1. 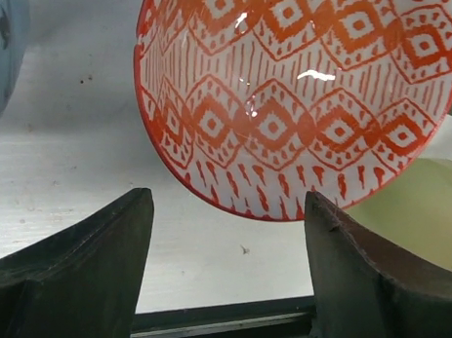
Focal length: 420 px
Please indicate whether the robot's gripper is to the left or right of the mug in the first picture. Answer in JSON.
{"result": "left"}
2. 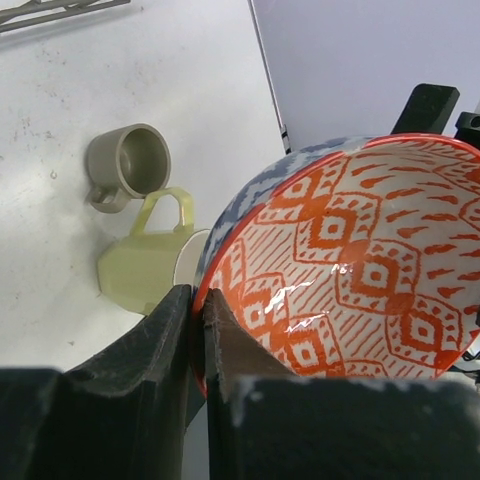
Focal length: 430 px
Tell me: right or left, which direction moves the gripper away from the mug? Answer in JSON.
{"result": "right"}
